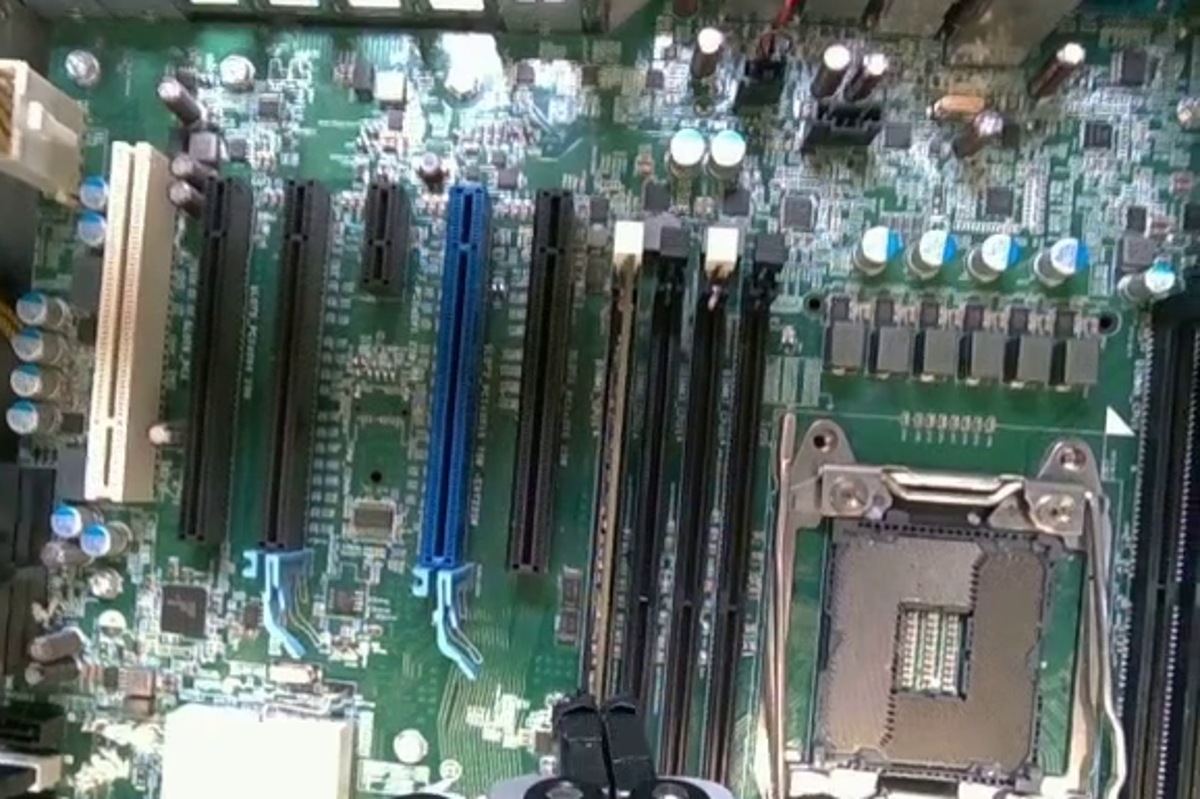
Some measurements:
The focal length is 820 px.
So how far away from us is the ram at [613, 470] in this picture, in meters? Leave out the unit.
0.193
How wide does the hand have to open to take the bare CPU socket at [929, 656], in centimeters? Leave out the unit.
4.8
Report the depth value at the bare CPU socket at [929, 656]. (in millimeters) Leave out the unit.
188
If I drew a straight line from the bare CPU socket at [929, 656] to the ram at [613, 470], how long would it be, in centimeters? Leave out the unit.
8.5
